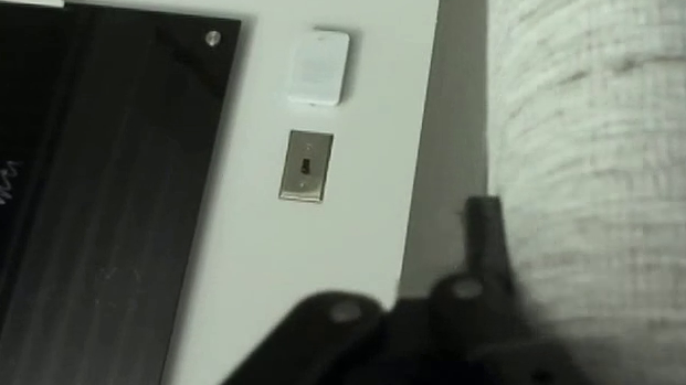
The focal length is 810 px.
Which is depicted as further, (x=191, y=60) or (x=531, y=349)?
(x=191, y=60)

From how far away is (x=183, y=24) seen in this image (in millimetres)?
1408

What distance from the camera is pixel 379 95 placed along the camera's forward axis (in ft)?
4.305

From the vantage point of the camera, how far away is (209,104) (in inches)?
53.34

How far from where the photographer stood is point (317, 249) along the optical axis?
1257 millimetres

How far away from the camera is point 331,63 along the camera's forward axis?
1338 millimetres

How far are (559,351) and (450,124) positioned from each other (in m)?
1.203

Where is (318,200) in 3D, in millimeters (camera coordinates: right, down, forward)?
(-35, 11, 1279)

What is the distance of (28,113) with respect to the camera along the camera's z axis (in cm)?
140.7

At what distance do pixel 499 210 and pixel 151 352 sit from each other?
117.2 cm

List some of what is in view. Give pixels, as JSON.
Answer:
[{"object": "curtain", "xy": [636, 18]}]

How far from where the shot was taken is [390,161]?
4.186ft

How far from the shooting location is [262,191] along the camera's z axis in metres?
1.299

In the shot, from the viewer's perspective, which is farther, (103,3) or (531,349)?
(103,3)

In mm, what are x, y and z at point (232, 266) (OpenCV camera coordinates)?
(-163, 111, 1273)

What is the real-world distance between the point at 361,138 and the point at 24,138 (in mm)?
549

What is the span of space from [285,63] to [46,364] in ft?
1.900
